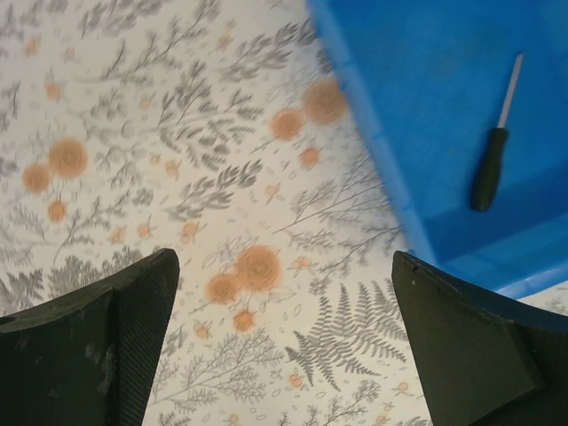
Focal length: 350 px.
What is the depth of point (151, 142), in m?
0.340
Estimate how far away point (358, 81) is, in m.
0.243
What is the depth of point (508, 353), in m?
0.070
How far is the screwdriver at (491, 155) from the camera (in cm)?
31.3
